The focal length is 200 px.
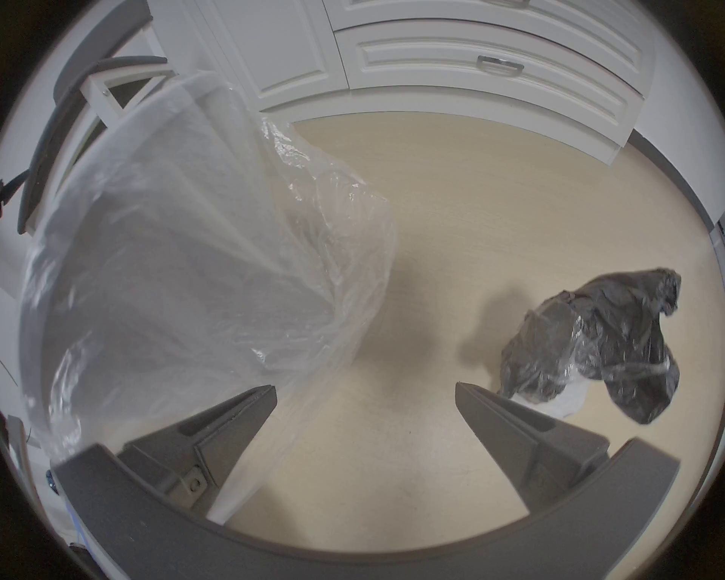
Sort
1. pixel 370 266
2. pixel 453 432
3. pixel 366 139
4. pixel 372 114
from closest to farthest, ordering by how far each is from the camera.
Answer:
1. pixel 453 432
2. pixel 370 266
3. pixel 366 139
4. pixel 372 114

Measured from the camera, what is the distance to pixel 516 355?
0.123 meters

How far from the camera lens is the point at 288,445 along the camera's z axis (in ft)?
0.629

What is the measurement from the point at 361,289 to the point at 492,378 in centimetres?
18.5

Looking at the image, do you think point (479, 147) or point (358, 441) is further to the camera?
point (479, 147)

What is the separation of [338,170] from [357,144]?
110 mm

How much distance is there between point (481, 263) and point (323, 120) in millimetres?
660

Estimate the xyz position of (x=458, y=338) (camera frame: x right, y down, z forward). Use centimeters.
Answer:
(10.9, 5.4, 20.6)

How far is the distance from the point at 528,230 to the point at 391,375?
289 mm

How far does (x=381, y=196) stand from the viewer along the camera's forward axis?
31.1 cm

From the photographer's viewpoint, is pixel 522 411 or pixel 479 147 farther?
pixel 479 147

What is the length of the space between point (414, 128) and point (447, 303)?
0.450 metres

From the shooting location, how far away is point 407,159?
1.115 ft

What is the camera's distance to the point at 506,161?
29.4 centimetres

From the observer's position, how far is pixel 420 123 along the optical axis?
1.302 ft

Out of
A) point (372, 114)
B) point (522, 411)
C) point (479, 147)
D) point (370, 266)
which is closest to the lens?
point (522, 411)

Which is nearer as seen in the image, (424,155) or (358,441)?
(358,441)

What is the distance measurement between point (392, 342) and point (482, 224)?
21.6 centimetres

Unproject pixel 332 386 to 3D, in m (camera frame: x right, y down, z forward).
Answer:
(-0.035, 0.112, 0.214)

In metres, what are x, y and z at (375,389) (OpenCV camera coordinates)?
(0.015, 0.109, 0.204)

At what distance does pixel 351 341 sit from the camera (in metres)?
0.231

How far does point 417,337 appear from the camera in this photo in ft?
0.713

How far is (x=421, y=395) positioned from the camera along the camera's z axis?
0.191 meters
